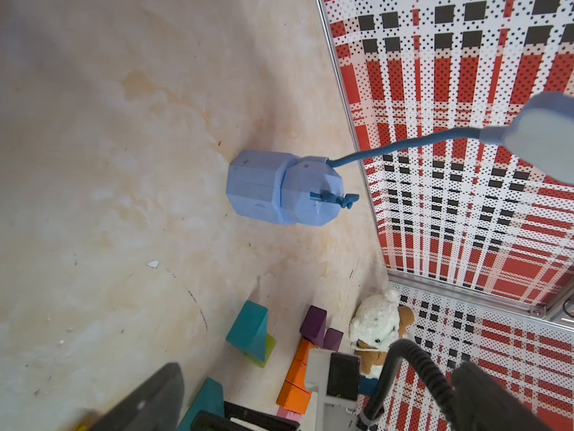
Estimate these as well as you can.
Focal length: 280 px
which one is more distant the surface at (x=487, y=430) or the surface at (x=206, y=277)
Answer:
The surface at (x=206, y=277)
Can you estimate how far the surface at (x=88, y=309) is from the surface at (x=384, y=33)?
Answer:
43.4 cm
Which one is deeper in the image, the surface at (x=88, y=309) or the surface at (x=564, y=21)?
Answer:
The surface at (x=564, y=21)
